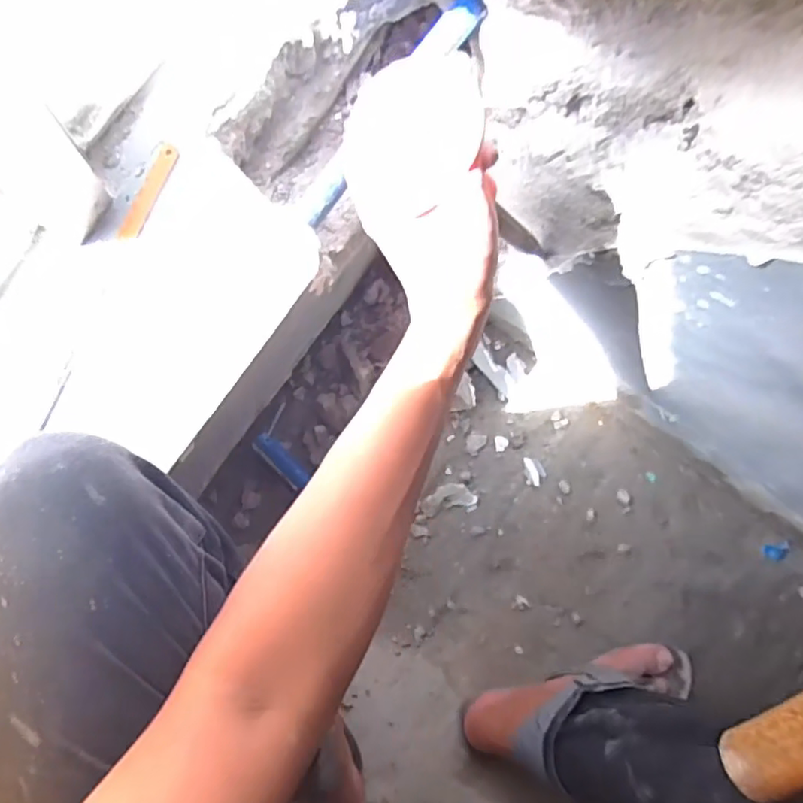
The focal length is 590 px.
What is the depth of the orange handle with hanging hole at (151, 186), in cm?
39.3
